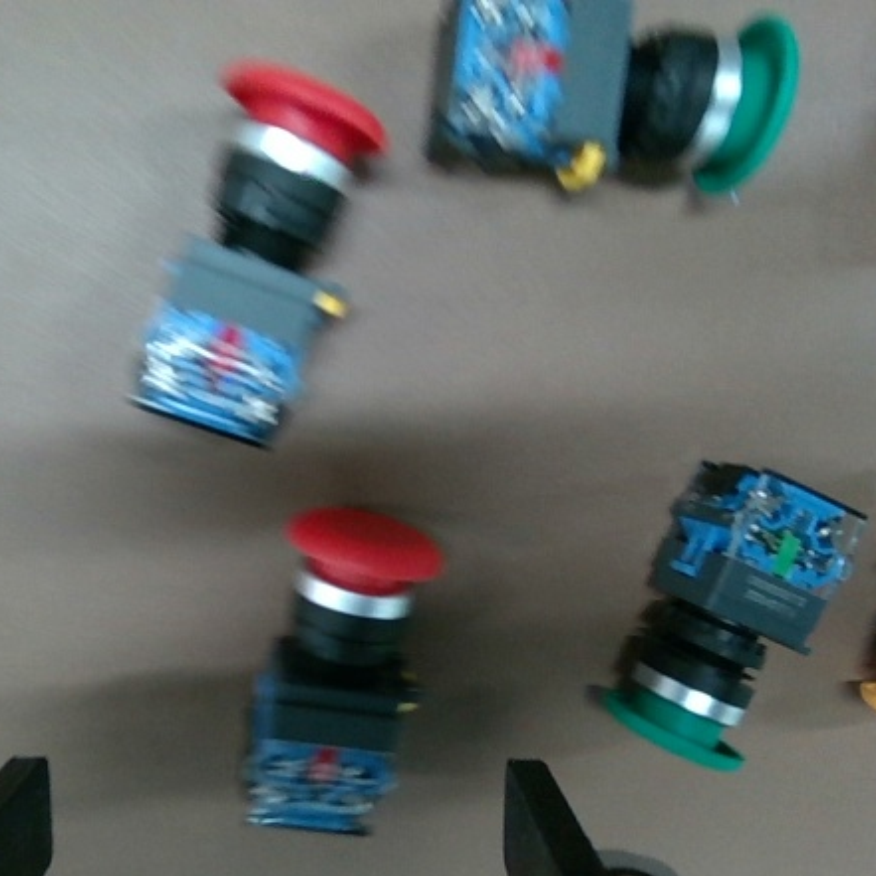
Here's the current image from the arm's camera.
Input: What's the real length of the red-capped button at pixel (279, 98), longest dimension? Report lengths in inches.
Output: 1.5
